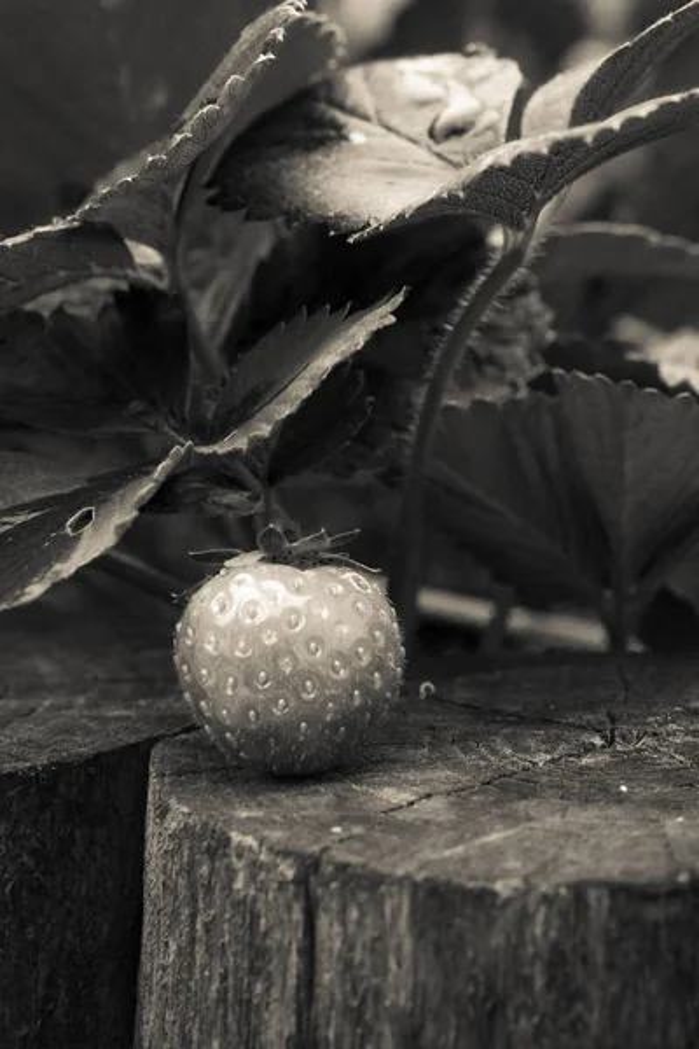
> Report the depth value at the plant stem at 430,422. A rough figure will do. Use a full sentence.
The distance from the camera to the plant stem at 430,422 is 31 cm.
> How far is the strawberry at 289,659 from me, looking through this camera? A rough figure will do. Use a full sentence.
Looking through the camera, the strawberry at 289,659 is about 25 cm away.
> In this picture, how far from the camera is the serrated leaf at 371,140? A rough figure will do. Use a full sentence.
The estimated depth of the serrated leaf at 371,140 from the camera is 31 cm.
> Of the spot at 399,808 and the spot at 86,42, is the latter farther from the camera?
Yes.
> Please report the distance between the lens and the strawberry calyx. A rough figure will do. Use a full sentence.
The distance between the lens and the strawberry calyx is 26 cm.
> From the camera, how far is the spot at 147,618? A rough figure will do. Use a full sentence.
The spot at 147,618 sits 36 cm from the camera.
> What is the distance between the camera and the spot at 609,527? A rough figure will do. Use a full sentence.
The distance between the lens and the spot at 609,527 is 32 cm.
